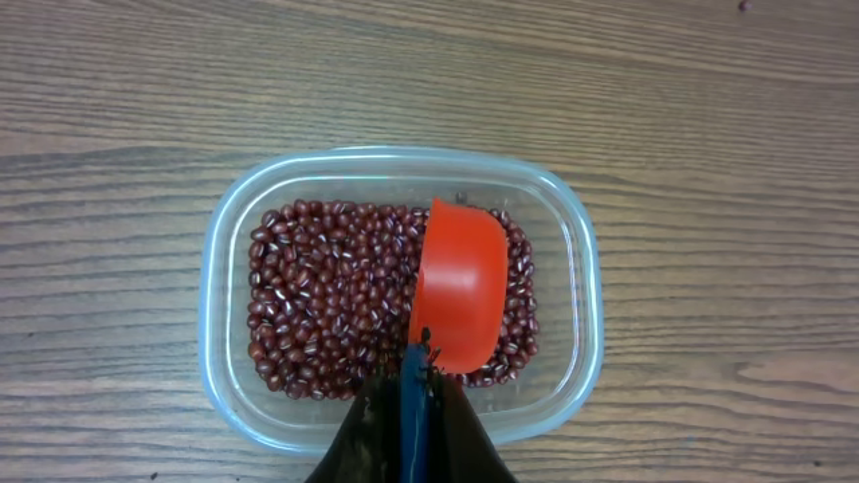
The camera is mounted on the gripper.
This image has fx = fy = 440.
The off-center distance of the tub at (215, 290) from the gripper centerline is 3.0 in left.
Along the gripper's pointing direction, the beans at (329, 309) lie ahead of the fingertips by 3.4 in.
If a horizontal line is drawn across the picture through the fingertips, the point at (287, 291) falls above it.
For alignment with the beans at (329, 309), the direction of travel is left.
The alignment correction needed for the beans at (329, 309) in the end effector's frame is 1.7 in left and 1.4 in down.
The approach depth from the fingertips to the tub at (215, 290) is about 2.5 in.
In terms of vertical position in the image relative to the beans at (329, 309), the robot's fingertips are further down.
